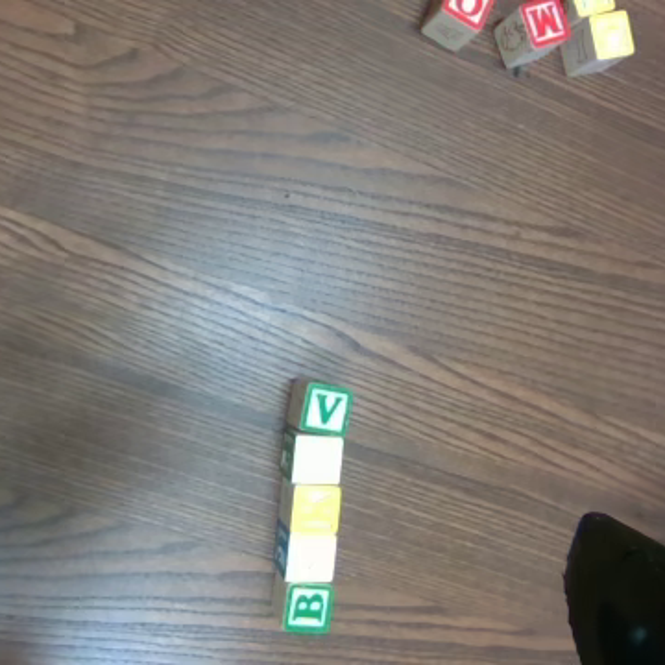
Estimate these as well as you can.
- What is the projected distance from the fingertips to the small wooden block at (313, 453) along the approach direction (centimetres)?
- Close to 22.6 centimeters.
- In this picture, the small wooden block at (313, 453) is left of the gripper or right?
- Right!
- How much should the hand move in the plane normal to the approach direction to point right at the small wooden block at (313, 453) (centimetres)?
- Move the gripper 4.2 centimeters to the right and 15.4 centimeters down.
